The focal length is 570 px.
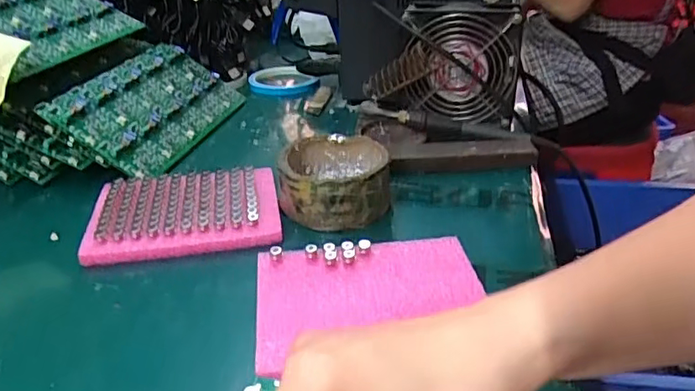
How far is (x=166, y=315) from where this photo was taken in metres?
0.360

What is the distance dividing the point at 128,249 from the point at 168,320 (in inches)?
2.85

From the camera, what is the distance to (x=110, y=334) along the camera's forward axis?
34.6 cm

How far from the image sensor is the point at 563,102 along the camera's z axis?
1.077 meters

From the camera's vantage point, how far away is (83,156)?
50.1 centimetres

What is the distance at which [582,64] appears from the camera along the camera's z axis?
3.474 feet

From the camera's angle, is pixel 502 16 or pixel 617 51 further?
pixel 617 51

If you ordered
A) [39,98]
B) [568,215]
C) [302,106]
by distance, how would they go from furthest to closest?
[568,215], [302,106], [39,98]

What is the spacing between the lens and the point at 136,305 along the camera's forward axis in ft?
1.206

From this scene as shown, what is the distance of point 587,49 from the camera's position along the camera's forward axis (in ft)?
3.440

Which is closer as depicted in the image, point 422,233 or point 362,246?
point 362,246

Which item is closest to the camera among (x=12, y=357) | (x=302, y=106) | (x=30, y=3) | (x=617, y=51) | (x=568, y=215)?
(x=12, y=357)

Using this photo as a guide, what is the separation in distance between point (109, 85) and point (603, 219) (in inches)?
37.84

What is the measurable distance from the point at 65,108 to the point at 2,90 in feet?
0.168

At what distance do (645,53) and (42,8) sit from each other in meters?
0.985

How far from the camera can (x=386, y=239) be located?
1.349 feet

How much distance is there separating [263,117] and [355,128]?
0.366ft

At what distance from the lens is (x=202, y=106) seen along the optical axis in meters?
0.612

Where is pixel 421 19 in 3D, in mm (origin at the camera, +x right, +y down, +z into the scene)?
(73, -174, 560)

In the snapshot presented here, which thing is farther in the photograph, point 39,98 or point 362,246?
point 39,98

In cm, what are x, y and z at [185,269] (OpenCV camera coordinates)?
(-11.5, 5.3, 40.3)

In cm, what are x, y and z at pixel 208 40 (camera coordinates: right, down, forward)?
(-17.0, -18.9, 69.3)

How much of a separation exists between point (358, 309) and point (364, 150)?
0.182 metres
